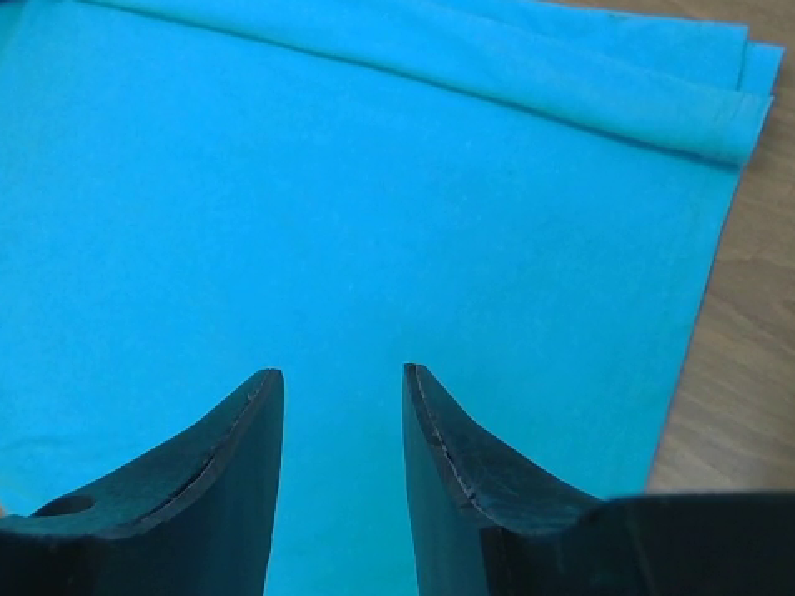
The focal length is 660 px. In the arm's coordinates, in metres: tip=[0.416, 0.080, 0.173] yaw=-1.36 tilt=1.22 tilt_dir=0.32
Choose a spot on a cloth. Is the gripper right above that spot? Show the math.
Cloth: pixel (137, 175)
Going straight down, the gripper lands at: (454, 448)
Gap right in the image ≈ -0.170 m
Gap up in the image ≈ 0.157 m
Image right, in the arm's axes = (cos(yaw), sin(yaw)) = (cos(-1.36), sin(-1.36)) = (0.209, -0.978)
Image up, in the arm's axes = (-sin(yaw), cos(yaw)) = (0.978, 0.209)
Move = gap right × image right + gap up × image up = -0.170 × (0.209, -0.978) + 0.157 × (0.978, 0.209) = (0.118, 0.199) m
Goal = tip + move = (0.416, 0.080) + (0.118, 0.199) = (0.534, 0.279) m
Distance to move = √(0.118² + 0.199²) = 0.231 m
Lined up (within 0.02 m)? 0.231 ≥ 0.02, so no
